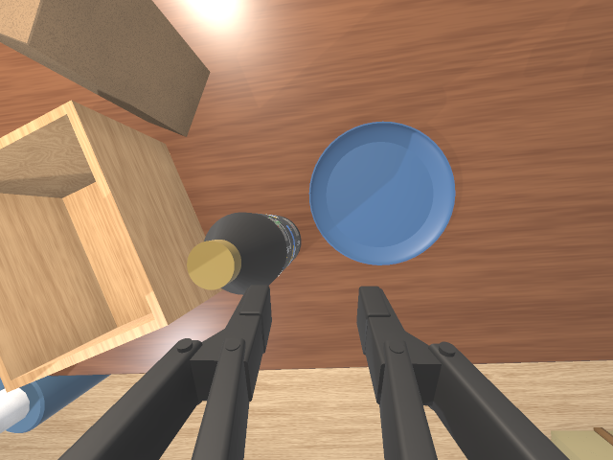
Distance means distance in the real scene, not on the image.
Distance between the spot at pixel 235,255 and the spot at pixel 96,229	12.5 inches
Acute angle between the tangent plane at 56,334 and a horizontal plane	90 degrees
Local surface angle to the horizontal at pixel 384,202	0 degrees
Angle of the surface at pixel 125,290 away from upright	90 degrees
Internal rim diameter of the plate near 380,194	6.7 inches
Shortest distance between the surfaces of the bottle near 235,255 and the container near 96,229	2.0 inches
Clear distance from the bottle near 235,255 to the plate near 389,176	1.0 inches
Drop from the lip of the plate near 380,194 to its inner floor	0.4 inches
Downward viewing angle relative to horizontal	84 degrees
